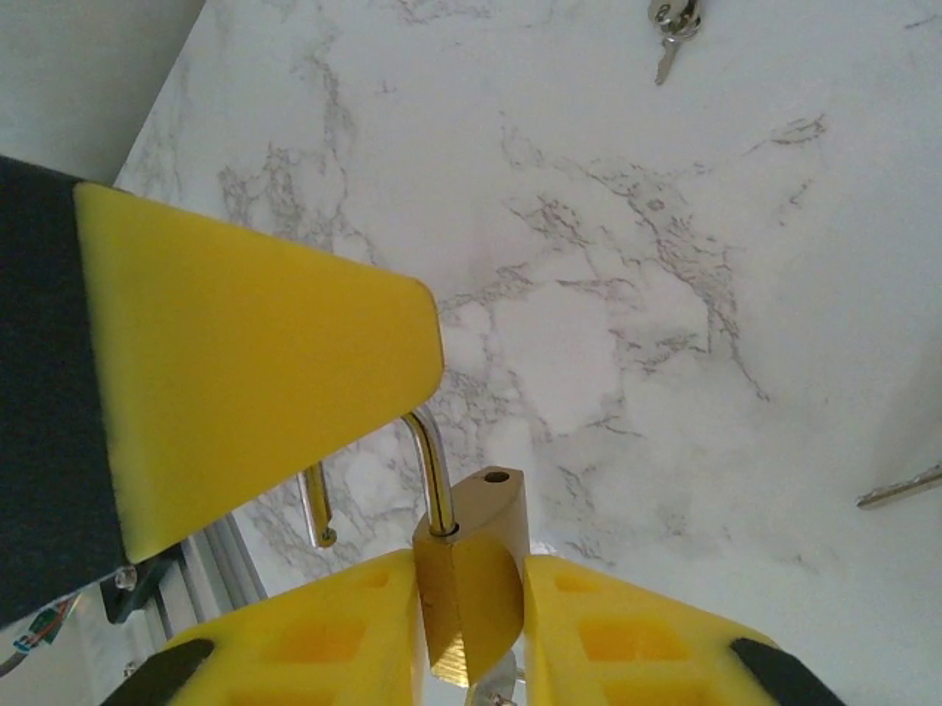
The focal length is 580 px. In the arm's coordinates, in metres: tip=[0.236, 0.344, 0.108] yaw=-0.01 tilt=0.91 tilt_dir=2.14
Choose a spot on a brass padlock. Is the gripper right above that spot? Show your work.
Brass padlock: pixel (473, 536)
Going straight down, the gripper lands at: (474, 581)
Error right in the picture ≈ 0.004 m
Error up in the picture ≈ 0.007 m
Picture right, in the arm's axes = (cos(yaw), sin(yaw)) = (cos(-0.01), sin(-0.01)) = (1.000, -0.010)
Picture up, in the arm's axes = (-sin(yaw), cos(yaw)) = (0.010, 1.000)
Move = error right · picture right + error up · picture up = 0.004 · (1.000, -0.010) + 0.007 · (0.010, 1.000) = (0.004, 0.007) m
New position = tip + move = (0.236, 0.344) + (0.004, 0.007) = (0.240, 0.351) m
Length of the move = √(0.004² + 0.007²) = 0.008 m
Lined up (within 0.02 m)? 0.008 < 0.02, so yes
